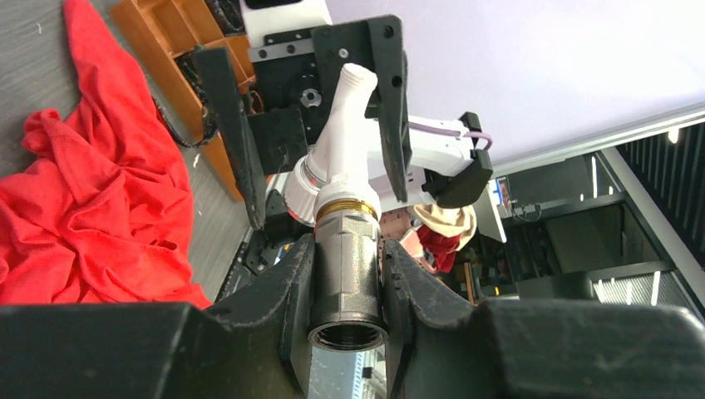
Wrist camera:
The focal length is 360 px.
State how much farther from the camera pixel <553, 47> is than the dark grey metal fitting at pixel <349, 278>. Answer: 0.604m
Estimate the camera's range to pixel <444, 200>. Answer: 0.536m
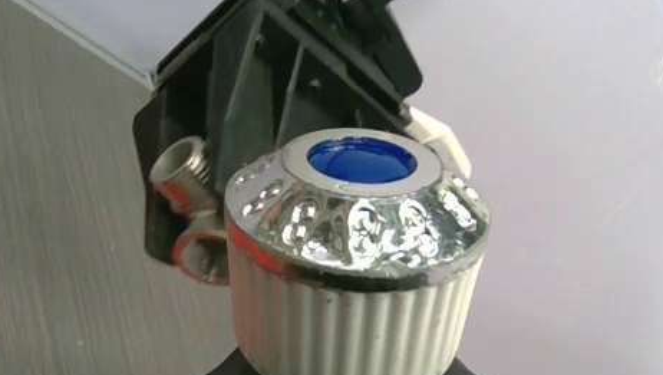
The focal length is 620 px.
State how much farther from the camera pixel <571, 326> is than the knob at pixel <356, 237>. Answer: 0.562m
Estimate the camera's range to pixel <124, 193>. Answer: 0.673m
